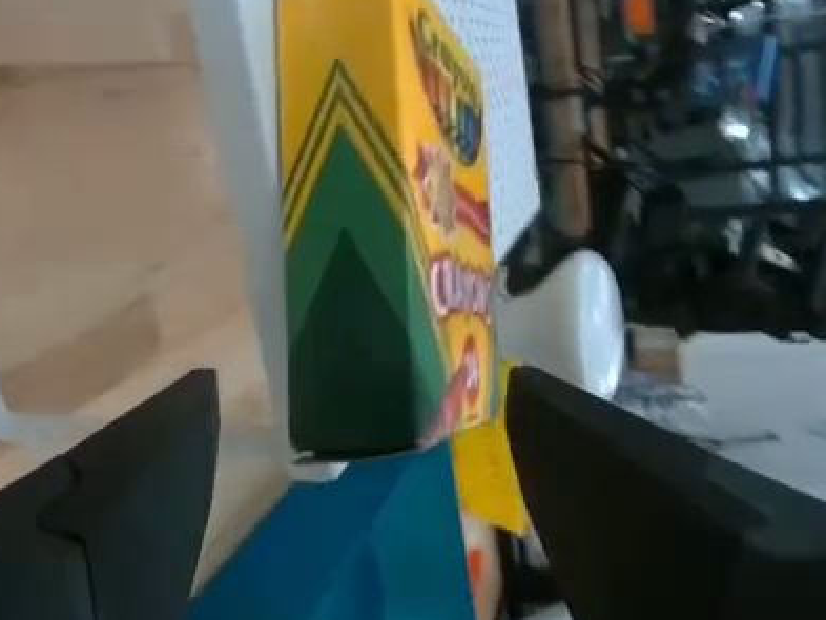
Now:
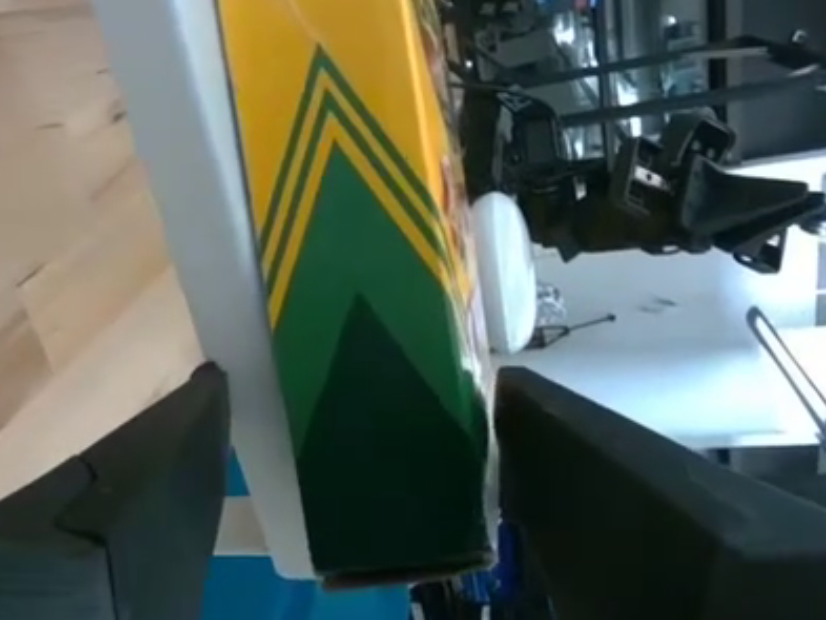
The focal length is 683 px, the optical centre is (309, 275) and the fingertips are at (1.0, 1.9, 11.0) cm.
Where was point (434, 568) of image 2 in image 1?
[382, 451]
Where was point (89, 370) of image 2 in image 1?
[193, 361]
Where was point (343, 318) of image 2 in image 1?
[334, 245]
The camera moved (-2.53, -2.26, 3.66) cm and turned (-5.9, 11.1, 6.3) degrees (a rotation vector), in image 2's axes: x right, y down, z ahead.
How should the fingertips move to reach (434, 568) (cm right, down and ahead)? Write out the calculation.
In image 1: (382, 451)
Lens distortion: small
Corrected for the turn = (382, 451) rotated by (5.9, -11.1, -6.3) degrees = (264, 375)
Shift in y = 375 − 568 = -193 px
Pixels from centre = 375 − 275 = 100 px
Depth = (focal length × move down − pixels from centre × move ahead) / shift = (683 × (-2.26) − 100 × 3.66) / (-193) = (-1543.58 − 366) / (-193) = -1909.58 / (-193) = 9.9 cm
Right of the camera = (x − centre x) × depth / focal length = (434 − 309) × 9.9 / 683 = 1.8 cm
Down from the camera = (y − centre y) × depth / focal length = (568 − 275) × 9.9 / 683 = 4.2 cm
Offset = (right, down, depth) − fingertips = (1.8, 4.2, 9.9) − (1.0, 1.9, 11.0) = (0.8, 2.3, -1.1) cm
Between the fingers? no
